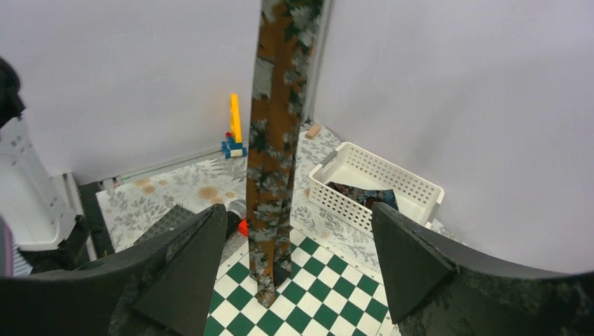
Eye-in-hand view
distance from camera to the surface at (162, 166), in m? Answer: 0.835
How far does the surface at (243, 125) lie from the point of view of this shot, in m? Answer: 0.954
Which one is closer to the lens, the surface at (571, 101) or the surface at (318, 99), in this image? Answer: surface at (571, 101)
Estimate depth: the surface at (307, 285). (in m) Answer: 0.608
I'm trying to figure out if the surface at (213, 191) or the surface at (96, 247) is closer to the camera. Which? Answer: surface at (96, 247)
How far do you reckon the surface at (162, 166) is from the surface at (318, 99), in m? Answer: 0.547
Can you measure the surface at (96, 247) to the surface at (243, 125), in m? Answer: 0.515
